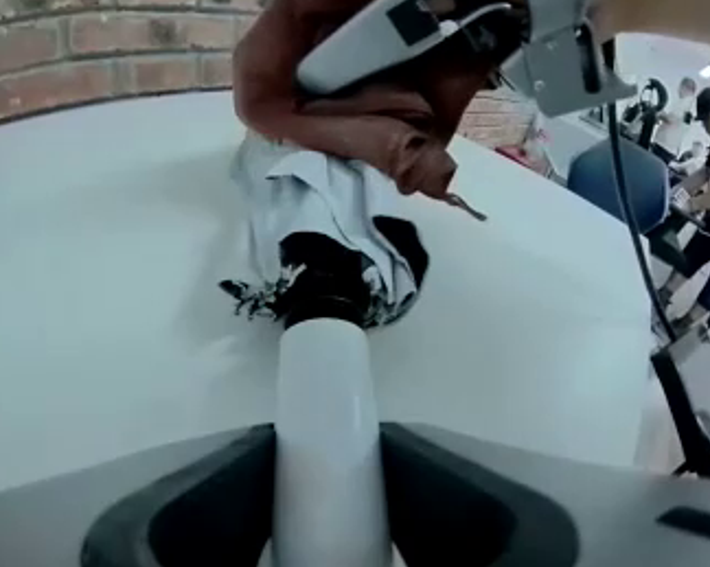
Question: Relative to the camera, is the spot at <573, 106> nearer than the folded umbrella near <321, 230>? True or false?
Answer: False

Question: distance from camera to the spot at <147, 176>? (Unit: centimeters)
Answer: 23.6 centimeters

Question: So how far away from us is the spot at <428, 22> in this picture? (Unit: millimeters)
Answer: 122 millimeters

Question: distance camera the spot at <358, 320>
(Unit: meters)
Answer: 0.117 meters

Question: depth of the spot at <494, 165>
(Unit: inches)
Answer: 16.9 inches

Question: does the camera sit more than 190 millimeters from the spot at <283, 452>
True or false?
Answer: False

